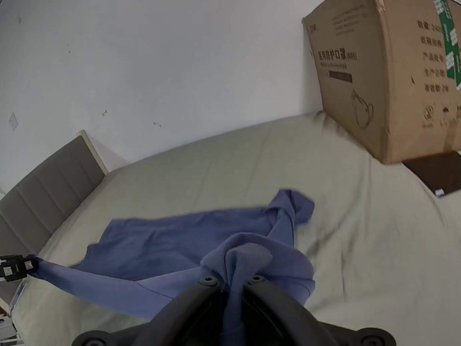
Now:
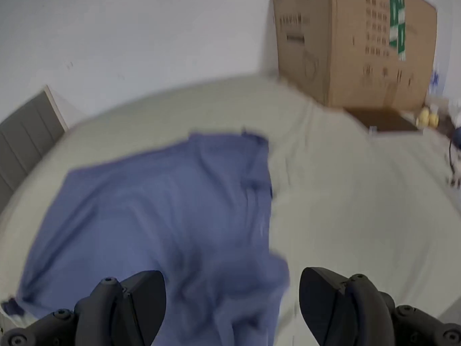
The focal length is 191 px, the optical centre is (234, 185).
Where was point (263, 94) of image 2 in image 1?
[311, 148]
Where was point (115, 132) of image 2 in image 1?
[151, 192]
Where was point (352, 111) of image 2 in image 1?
[412, 164]
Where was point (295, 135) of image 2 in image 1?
[354, 215]
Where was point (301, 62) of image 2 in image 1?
[351, 104]
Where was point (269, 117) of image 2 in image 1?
[322, 185]
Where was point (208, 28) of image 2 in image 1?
[243, 69]
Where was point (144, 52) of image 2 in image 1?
[179, 99]
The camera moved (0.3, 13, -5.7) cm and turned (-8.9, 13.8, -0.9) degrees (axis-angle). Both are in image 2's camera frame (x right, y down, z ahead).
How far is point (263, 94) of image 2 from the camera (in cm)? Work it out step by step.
In image 1: (311, 148)
Lens distortion: too large to triangulate
Estimated depth: about 67.9 cm
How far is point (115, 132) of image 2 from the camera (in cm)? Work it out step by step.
In image 1: (151, 192)
Lens distortion: too large to triangulate
Estimated depth: about 63.8 cm
